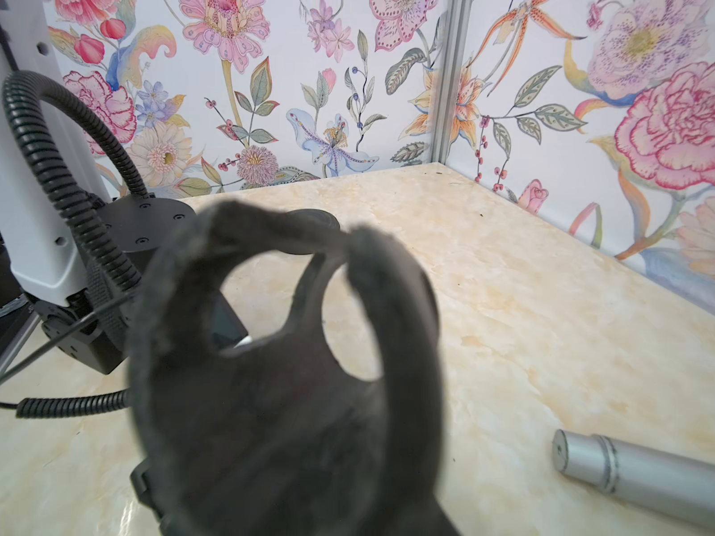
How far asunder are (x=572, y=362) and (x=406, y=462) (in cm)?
31.9

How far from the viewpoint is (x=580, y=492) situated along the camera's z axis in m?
0.22

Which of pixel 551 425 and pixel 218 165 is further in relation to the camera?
pixel 218 165

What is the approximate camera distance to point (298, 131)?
2.113 feet

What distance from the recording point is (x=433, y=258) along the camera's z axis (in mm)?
424

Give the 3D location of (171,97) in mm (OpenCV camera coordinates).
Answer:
(-359, -306, 537)

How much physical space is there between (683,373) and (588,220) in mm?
255

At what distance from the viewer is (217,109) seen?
574 millimetres

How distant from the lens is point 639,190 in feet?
1.38

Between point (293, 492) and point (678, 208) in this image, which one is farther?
point (678, 208)

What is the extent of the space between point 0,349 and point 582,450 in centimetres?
51.7

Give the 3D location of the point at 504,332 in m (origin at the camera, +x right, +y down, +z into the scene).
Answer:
(0.149, 0.061, 0.325)

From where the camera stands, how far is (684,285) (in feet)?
1.31

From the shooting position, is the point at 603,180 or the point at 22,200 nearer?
the point at 22,200

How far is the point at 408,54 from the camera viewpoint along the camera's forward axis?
0.64 meters

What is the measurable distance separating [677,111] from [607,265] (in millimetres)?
176

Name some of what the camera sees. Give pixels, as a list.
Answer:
- black C-shaped microphone clip [285,417]

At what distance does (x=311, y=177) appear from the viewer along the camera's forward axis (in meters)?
0.70
